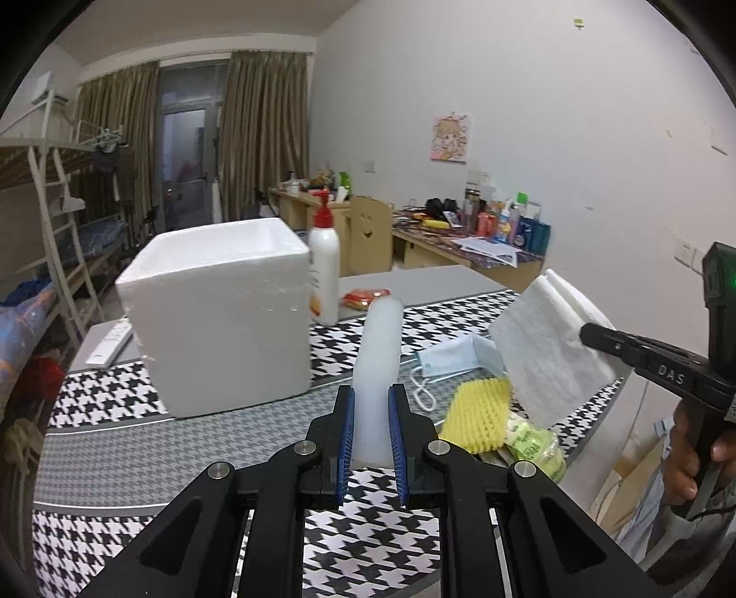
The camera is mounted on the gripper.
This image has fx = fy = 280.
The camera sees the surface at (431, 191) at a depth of 165.3cm.
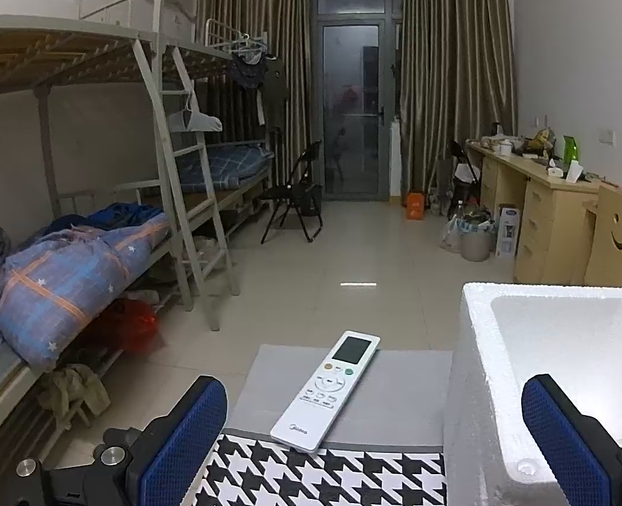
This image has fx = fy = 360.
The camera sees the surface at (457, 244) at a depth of 246.3cm.
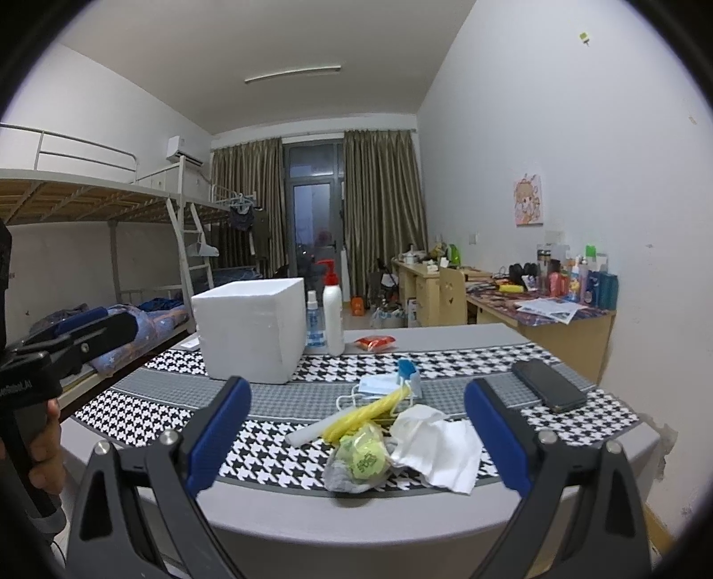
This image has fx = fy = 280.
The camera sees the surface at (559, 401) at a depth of 30.2cm.
